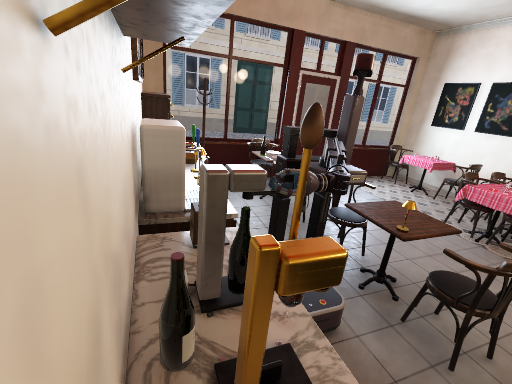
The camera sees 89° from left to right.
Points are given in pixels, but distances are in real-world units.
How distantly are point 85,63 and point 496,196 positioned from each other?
4345 mm

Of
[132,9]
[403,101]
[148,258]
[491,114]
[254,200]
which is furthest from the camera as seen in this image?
[403,101]

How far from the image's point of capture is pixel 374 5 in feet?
15.229

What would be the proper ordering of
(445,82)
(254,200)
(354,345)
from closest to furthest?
(354,345) < (254,200) < (445,82)

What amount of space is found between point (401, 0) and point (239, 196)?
4.229 m

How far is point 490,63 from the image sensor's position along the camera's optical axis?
4.830 metres

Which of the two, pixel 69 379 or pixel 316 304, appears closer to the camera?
pixel 69 379

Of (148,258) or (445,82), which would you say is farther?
(445,82)

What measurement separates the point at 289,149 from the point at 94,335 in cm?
146.6

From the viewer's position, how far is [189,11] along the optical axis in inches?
21.14

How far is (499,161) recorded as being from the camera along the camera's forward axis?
187.10 inches

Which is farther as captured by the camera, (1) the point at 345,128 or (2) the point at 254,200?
(2) the point at 254,200

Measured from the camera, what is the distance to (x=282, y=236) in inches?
74.36

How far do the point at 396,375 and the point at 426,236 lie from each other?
37.06 inches

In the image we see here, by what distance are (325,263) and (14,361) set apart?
0.360 meters

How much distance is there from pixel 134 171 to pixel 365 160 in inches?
235.96

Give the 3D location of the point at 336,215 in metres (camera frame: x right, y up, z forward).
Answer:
(0.845, -0.247, 2.722)

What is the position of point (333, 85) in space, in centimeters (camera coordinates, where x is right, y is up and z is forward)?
(156.5, 215.0, 523.6)

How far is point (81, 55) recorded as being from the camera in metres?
0.316

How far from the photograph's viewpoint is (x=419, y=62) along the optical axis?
19.049 ft

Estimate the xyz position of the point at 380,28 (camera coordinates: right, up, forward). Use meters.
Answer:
(2.482, 3.259, 5.170)

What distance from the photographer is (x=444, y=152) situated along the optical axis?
18.492ft

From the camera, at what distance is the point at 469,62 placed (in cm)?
514.4
